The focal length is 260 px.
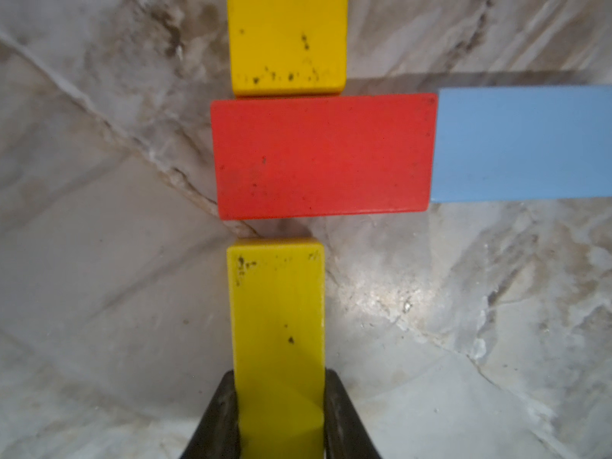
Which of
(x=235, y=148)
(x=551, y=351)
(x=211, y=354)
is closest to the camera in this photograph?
(x=235, y=148)

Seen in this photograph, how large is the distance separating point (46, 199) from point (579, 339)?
0.201m

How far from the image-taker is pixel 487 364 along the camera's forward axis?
0.109m

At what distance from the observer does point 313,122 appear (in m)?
0.068

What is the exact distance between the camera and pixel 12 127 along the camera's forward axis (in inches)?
2.75

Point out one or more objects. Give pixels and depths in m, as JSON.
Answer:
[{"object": "red block", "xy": [323, 157], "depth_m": 0.070}, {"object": "long yellow block", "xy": [277, 310], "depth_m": 0.075}, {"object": "blue block", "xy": [539, 142], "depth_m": 0.079}]

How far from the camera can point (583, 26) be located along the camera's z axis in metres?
0.091

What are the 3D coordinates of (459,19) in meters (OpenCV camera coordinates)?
(0.046, -0.059, 0.085)

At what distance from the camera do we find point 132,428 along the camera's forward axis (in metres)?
0.092

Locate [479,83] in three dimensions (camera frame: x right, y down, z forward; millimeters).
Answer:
(54, -43, 89)

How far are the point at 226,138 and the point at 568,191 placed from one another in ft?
0.325

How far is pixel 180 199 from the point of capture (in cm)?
8.1

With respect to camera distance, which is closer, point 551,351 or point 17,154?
point 17,154

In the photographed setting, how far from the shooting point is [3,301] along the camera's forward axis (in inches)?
3.04

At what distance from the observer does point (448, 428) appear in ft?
0.368

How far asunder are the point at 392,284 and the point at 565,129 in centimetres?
6.3

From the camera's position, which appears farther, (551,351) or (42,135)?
(551,351)

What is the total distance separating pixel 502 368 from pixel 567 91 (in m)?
0.093
